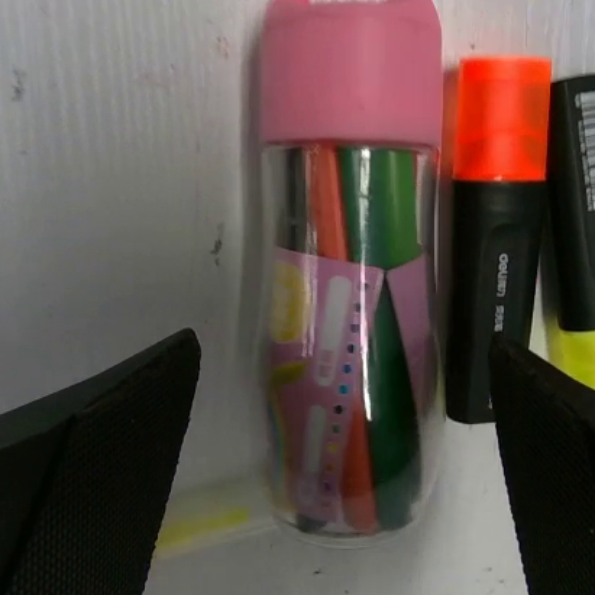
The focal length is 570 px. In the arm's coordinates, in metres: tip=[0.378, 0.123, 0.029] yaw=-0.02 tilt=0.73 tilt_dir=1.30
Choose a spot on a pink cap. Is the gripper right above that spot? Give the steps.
Pink cap: pixel (351, 68)
Where the gripper would land: (341, 343)
Error right in the picture ≈ -0.002 m
Error up in the picture ≈ 0.065 m
Picture right, in the arm's axes = (cos(yaw), sin(yaw)) = (cos(-0.02), sin(-0.02)) = (1.000, -0.020)
Picture up, in the arm's axes = (-sin(yaw), cos(yaw)) = (0.020, 1.000)
Move = error right × picture right + error up × picture up = -0.002 × (1.000, -0.020) + 0.065 × (0.020, 1.000) = (-0.001, 0.065) m
Goal = tip + move = (0.378, 0.123) + (-0.001, 0.065) = (0.377, 0.188) m
Length of the move = √((-0.001)² + 0.065²) = 0.065 m
Lined up (within 0.02 m)? 0.065 ≥ 0.02, so no
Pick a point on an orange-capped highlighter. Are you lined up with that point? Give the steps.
Orange-capped highlighter: pixel (501, 123)
Where the gripper would land: (341, 343)
Error right in the picture ≈ 0.043 m
Error up in the picture ≈ 0.057 m
Picture right, in the arm's axes = (cos(yaw), sin(yaw)) = (cos(-0.02), sin(-0.02)) = (1.000, -0.020)
Picture up, in the arm's axes = (-sin(yaw), cos(yaw)) = (0.020, 1.000)
Move = error right × picture right + error up × picture up = 0.043 × (1.000, -0.020) + 0.057 × (0.020, 1.000) = (0.044, 0.056) m
Goal = tip + move = (0.378, 0.123) + (0.044, 0.056) = (0.422, 0.179) m
Length of the move = √(0.044² + 0.056²) = 0.071 m
Lined up (within 0.02 m)? 0.071 ≥ 0.02, so no
